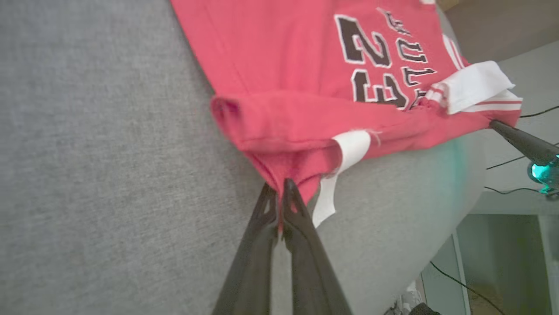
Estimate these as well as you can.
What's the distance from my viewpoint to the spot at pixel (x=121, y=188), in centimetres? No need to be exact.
It's 9 cm away.

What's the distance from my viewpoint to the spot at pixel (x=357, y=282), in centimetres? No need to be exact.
It's 18 cm away.

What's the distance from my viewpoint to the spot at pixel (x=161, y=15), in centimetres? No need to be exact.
It's 11 cm away.

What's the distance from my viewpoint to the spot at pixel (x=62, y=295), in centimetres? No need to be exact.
It's 8 cm away.

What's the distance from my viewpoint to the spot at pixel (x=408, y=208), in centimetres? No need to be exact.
It's 23 cm away.

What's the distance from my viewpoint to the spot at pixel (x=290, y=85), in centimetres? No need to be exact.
It's 14 cm away.

